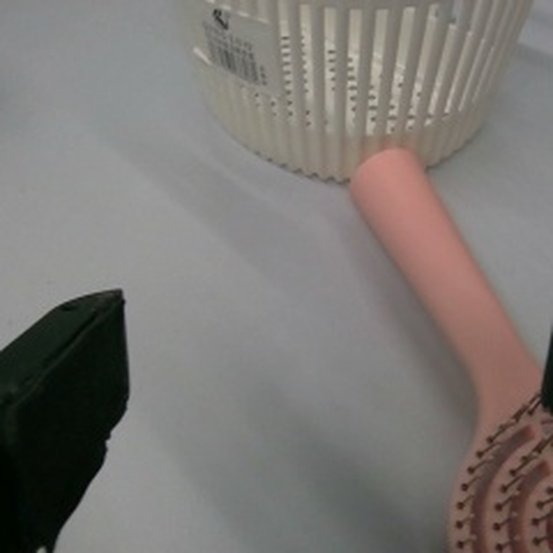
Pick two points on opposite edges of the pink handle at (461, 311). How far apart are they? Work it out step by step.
Actual span: about 10.1 cm
Endpoints: (373, 156), (515, 406)
Apparent span = sqrt((515 - 373)^2 + (406 - 156)^2) = 288 px
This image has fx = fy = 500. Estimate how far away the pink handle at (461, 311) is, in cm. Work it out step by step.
Distance from the camera = focal length * actual span / apparent span = 500 * 10.1 / 288 = 17.5 cm
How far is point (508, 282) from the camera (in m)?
0.188
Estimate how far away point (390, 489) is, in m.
0.152
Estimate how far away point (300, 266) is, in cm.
20.0
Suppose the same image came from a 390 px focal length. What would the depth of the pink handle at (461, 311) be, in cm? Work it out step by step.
Distance from the camera = focal length * actual span / apparent span = 390 * 10.1 / 288 = 13.7 cm
